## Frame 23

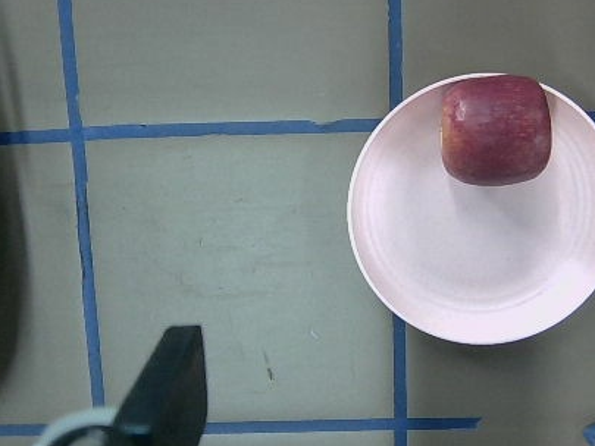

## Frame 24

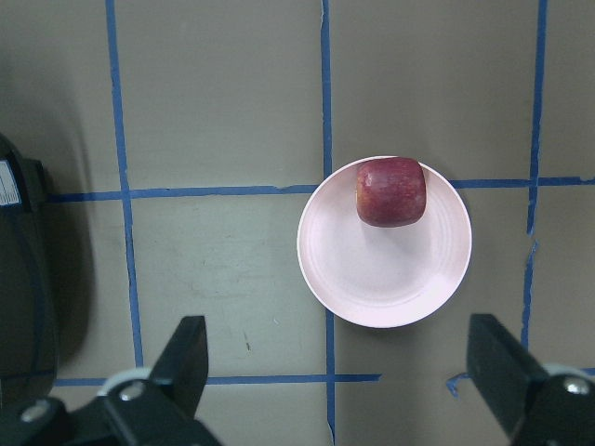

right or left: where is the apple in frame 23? right
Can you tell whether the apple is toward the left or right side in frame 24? right
